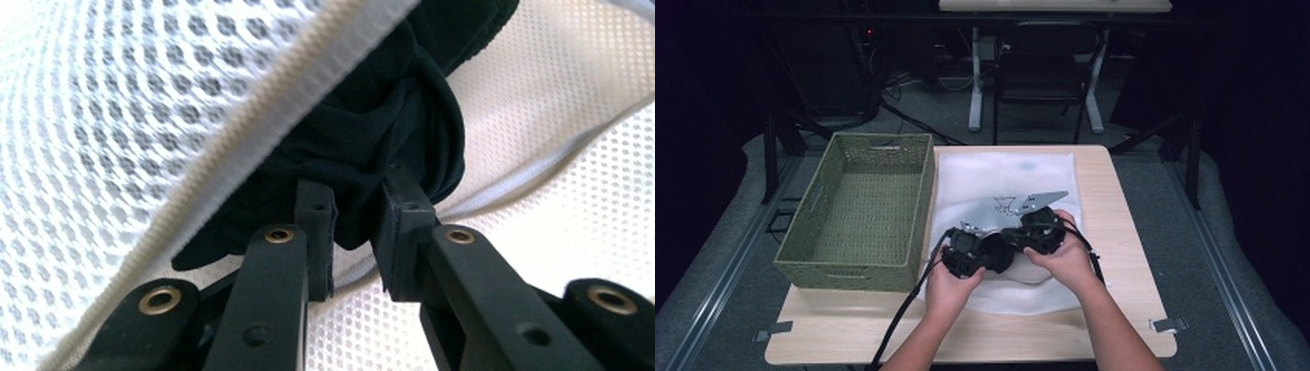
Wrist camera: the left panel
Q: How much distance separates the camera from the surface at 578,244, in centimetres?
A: ~17.0 centimetres
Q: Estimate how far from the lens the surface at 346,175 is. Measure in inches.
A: ~3.6 inches
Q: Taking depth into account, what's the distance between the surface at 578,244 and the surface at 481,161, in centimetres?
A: ~6.5 centimetres
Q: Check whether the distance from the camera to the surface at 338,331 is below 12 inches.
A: yes
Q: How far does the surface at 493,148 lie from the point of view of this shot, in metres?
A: ~0.178 metres
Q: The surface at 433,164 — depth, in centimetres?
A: ~11.1 centimetres
